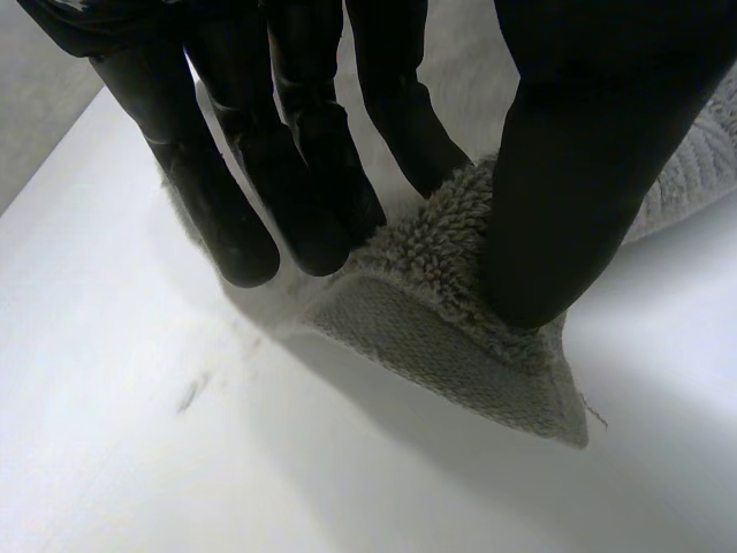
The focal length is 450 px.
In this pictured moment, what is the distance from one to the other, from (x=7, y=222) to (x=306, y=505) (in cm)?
63.3

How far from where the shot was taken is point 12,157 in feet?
2.012

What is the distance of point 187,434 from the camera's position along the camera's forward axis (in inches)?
9.48

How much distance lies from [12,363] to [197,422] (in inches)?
10.31

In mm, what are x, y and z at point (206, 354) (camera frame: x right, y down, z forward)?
(-95, 43, 263)

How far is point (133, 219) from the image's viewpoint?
394 millimetres

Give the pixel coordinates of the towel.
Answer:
(448, 312)

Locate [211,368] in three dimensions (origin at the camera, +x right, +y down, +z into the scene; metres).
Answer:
(-0.090, 0.050, 0.256)

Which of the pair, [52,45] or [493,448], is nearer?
[493,448]

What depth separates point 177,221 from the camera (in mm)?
351

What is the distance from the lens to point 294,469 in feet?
0.656

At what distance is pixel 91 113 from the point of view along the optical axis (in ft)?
2.028

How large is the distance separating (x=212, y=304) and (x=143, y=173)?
0.733 ft

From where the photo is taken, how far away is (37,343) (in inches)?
14.92

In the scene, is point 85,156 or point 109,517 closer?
point 109,517

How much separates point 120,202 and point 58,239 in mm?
102

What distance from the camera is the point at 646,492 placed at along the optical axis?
0.453 feet

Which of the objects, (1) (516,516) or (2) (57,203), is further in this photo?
(2) (57,203)
